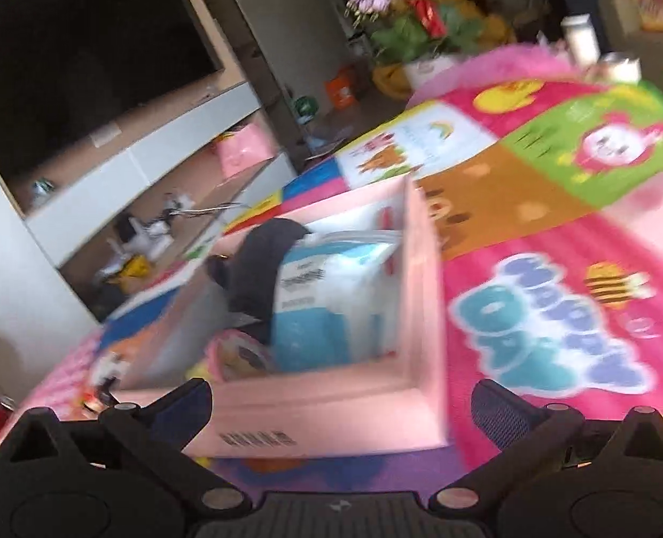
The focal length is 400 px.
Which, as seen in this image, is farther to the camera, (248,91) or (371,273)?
(248,91)

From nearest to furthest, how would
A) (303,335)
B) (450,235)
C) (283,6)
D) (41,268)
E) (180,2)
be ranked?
1. (303,335)
2. (450,235)
3. (41,268)
4. (180,2)
5. (283,6)

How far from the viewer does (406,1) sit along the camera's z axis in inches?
39.44

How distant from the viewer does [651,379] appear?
6.15 inches

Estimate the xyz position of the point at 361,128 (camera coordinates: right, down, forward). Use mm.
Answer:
(224, -1073, 2921)

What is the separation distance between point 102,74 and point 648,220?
1.967 m

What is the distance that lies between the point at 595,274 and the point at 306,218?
9.25 inches

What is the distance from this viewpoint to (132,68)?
1.609 m

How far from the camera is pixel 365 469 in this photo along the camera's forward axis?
0.190 m

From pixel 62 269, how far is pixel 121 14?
1339 millimetres

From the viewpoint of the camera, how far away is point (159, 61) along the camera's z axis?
5.791 feet

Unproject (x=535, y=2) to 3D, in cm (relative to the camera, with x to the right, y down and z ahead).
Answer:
(181.2, -243.9, 266.3)

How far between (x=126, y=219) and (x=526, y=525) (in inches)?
77.14

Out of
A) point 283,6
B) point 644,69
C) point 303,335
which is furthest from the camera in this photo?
point 283,6

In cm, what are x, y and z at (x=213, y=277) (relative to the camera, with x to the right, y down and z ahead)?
(-10.6, 0.7, 34.9)

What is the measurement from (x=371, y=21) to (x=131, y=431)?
4.327 feet

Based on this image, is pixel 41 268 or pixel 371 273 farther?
pixel 41 268

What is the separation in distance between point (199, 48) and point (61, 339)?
1.827 metres

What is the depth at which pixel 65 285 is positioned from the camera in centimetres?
111.7

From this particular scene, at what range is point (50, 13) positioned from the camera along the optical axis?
1.149m

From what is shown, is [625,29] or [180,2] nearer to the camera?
[625,29]

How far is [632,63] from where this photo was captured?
1.715 feet

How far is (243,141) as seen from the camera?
2.241m
